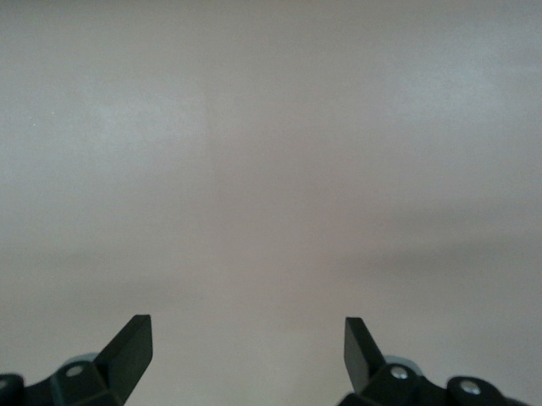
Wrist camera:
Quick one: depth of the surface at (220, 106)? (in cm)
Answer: Estimated at 53.5 cm.
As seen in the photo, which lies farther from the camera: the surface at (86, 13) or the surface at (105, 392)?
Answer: The surface at (86, 13), I'd say.
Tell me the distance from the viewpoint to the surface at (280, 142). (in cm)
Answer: The camera is 54.1 cm from the surface at (280, 142).
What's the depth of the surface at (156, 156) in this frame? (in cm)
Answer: The depth is 55.2 cm.
